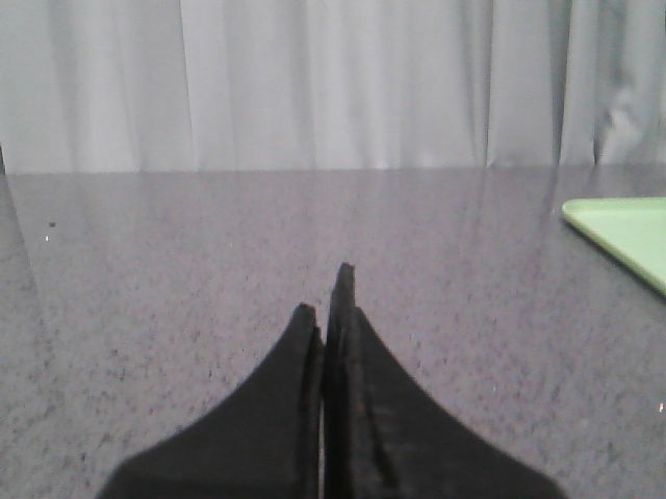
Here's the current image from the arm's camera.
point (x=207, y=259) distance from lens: 0.452 m
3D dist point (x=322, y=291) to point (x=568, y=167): 0.527 m
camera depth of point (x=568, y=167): 0.753 m
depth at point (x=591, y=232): 0.465 m
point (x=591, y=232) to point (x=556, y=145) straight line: 0.342 m
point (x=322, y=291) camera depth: 0.386 m
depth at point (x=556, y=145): 0.767 m
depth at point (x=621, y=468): 0.223 m
